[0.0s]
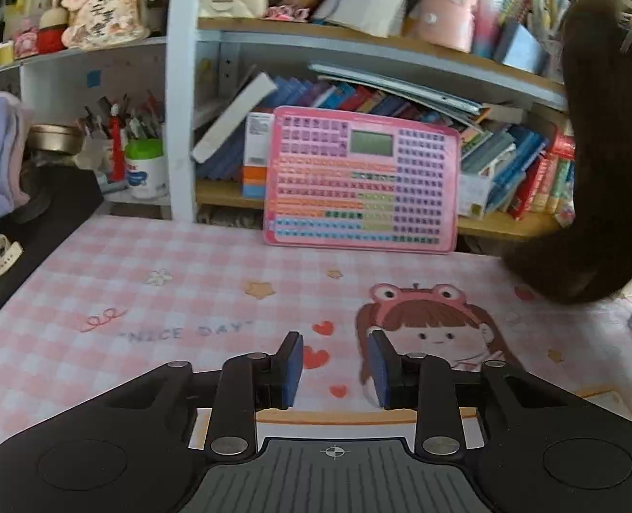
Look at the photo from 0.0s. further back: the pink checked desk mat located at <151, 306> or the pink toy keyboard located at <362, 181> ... pink toy keyboard
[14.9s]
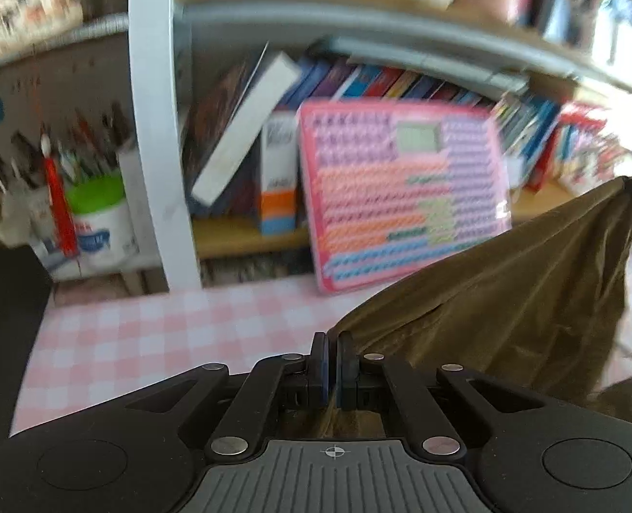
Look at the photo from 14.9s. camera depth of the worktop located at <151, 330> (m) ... 0.34
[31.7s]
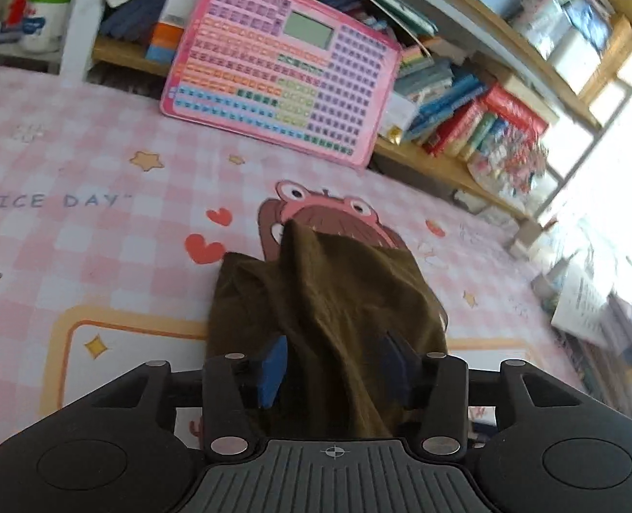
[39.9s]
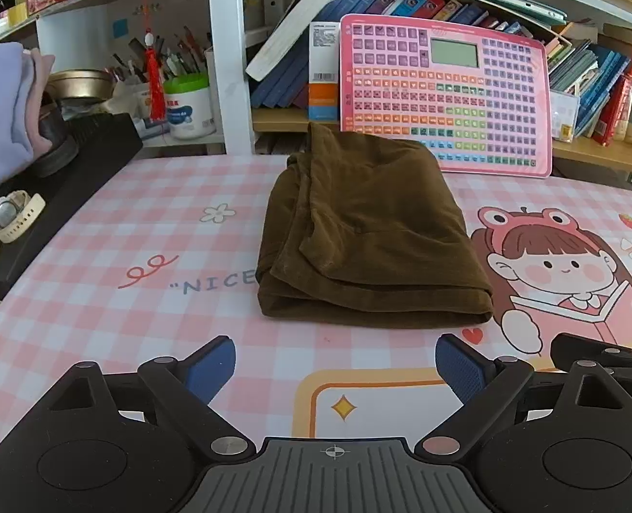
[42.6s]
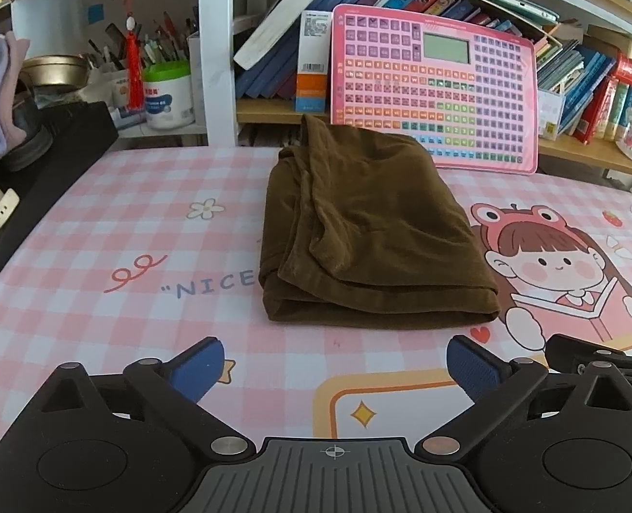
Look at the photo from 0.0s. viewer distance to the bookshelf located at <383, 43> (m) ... 0.45
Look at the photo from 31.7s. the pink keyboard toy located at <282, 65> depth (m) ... 0.43
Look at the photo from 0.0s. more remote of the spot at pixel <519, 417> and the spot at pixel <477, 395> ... spot at pixel <477, 395>
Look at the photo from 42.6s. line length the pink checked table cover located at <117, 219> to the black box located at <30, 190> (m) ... 0.13
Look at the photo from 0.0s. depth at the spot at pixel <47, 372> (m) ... 0.29
